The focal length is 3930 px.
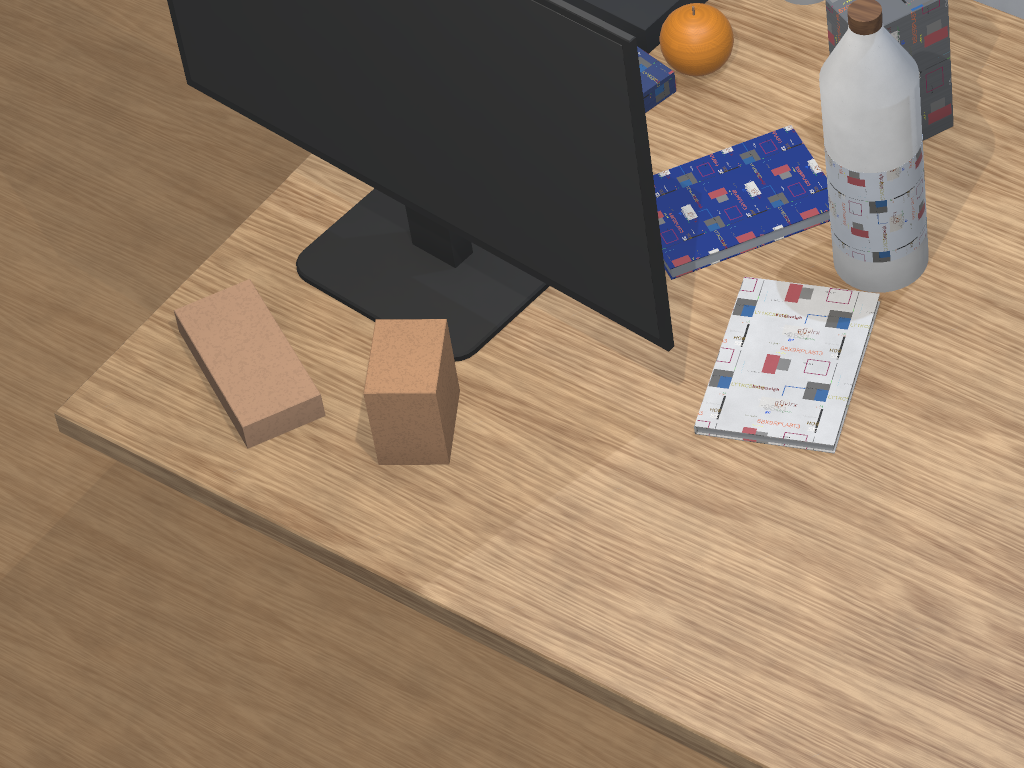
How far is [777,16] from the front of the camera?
3.88 m

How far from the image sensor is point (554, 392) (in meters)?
3.58

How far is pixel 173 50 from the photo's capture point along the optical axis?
5.15 meters

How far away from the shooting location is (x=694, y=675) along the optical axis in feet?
10.97

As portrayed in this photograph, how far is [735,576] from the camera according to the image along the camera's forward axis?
11.189 feet

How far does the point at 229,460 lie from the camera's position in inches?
140.54

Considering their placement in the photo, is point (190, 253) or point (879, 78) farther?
point (190, 253)

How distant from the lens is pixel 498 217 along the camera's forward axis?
354.8 centimetres

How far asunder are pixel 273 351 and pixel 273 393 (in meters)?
0.05

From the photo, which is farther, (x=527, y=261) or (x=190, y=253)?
(x=190, y=253)

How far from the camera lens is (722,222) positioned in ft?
12.07

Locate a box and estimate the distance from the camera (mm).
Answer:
(249, 363), 3606 mm

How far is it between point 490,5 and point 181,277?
5.249 feet

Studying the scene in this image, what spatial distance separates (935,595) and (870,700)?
0.409 feet

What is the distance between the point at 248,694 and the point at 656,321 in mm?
1107

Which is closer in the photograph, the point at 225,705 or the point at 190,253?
the point at 225,705

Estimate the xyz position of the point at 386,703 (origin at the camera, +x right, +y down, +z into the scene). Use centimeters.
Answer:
(-14.0, 35.6, 438.2)

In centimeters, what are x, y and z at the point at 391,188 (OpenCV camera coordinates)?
(-11.2, -18.1, 365.2)
